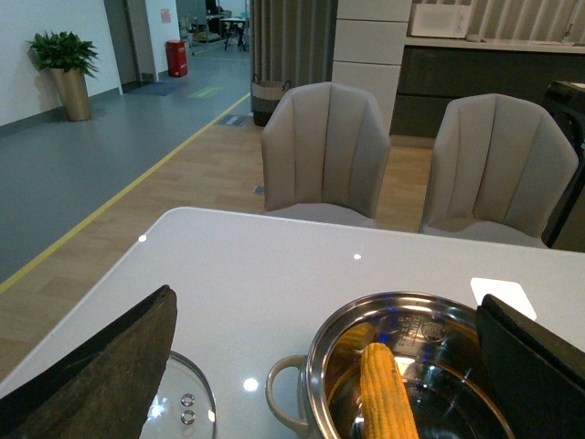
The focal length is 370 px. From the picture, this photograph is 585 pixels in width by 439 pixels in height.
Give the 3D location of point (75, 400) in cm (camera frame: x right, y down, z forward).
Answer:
(-3.6, 2.9, 6.1)

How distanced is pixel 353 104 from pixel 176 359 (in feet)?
3.500

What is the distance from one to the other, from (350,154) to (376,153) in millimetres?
116

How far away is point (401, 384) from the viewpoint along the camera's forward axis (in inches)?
13.73

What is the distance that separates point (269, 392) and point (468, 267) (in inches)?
20.44

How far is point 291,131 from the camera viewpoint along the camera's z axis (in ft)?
4.501

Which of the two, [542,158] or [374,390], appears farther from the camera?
[542,158]

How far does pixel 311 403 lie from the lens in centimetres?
31.9

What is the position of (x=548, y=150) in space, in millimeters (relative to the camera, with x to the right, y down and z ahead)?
(862, -250, 1212)

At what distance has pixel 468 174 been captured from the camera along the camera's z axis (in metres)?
1.341

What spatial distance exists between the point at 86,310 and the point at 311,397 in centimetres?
44.1

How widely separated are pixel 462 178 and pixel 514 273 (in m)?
0.735

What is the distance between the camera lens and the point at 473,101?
4.069 ft

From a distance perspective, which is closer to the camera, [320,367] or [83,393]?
[83,393]

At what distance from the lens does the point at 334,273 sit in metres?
0.687

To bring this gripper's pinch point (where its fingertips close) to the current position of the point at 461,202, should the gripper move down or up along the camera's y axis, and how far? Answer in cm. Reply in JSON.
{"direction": "up", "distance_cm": 10.8}

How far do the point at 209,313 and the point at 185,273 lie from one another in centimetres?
12.0

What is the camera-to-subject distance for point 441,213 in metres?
1.412

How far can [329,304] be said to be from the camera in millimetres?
616

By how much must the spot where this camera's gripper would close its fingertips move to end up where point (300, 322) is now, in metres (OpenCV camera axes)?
(0.005, 0.132, 0.475)

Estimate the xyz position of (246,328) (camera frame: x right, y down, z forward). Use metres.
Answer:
(-0.070, 0.160, 0.563)

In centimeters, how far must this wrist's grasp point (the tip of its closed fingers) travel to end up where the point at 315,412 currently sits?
25.2

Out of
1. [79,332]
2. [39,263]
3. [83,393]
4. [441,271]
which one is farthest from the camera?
[39,263]

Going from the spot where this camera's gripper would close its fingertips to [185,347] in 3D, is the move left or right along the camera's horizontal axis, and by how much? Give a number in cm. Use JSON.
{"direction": "left", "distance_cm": 16.4}

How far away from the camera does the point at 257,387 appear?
474 millimetres

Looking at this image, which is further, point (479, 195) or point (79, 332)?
point (479, 195)

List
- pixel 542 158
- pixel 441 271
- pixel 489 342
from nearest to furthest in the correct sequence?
pixel 489 342, pixel 441 271, pixel 542 158
